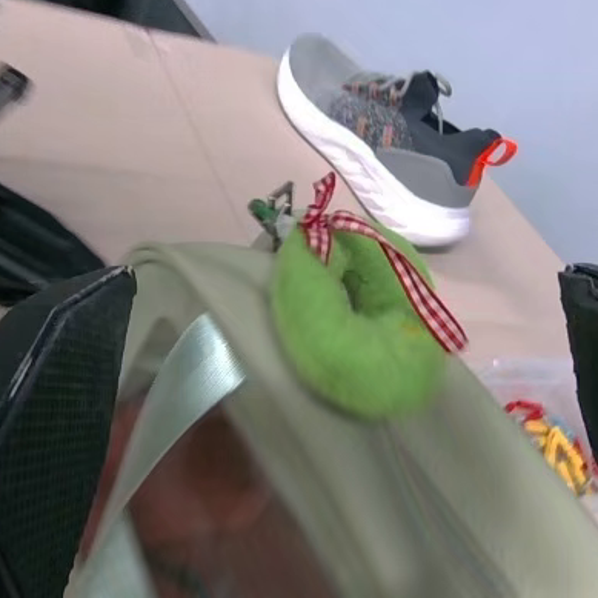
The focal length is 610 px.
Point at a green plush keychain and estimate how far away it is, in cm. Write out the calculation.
Pixel: (355, 320)
Edges: (281, 244), (434, 383)
Size in pixels = √((434 - 281)² + (383 - 244)²) = 207 px
True size ≈ 6.0 cm
Depth = focal length × true size / size in pixels = 610 × 6.0 / 207 = 17.7 cm
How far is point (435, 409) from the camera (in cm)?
17.6
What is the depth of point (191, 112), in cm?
51.5
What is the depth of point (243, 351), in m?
0.17
